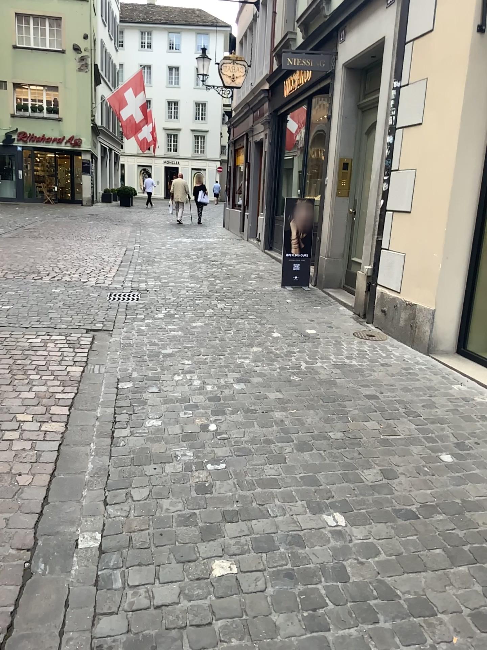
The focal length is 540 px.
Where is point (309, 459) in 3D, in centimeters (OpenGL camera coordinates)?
(35, -74, -282)

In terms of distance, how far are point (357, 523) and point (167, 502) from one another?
0.83 meters

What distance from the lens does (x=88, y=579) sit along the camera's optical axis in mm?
1912

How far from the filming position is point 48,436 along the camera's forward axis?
2916 mm

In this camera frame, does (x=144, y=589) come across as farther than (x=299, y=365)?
No

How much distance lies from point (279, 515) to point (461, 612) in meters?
0.78

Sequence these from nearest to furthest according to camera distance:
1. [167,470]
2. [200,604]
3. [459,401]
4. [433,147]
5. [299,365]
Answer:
[200,604], [167,470], [459,401], [299,365], [433,147]

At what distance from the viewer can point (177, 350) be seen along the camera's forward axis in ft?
14.5

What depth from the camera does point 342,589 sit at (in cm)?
190

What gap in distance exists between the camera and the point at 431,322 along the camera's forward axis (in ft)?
15.0

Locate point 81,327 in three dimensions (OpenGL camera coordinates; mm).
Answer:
(-1459, -88, -4887)

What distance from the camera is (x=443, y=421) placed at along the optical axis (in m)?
3.32

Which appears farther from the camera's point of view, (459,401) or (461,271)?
(461,271)

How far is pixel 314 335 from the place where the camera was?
4965 mm

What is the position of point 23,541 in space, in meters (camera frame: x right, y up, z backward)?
(-0.84, -0.85, -2.07)

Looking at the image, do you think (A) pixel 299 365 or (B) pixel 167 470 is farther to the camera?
(A) pixel 299 365

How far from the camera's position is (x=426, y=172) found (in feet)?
15.2

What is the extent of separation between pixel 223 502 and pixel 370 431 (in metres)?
1.14

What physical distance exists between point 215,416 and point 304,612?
1606 millimetres

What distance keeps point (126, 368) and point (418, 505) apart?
233 cm

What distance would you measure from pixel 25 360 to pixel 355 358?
2566 mm

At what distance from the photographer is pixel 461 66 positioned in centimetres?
414

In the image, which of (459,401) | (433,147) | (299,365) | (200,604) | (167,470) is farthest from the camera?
(433,147)
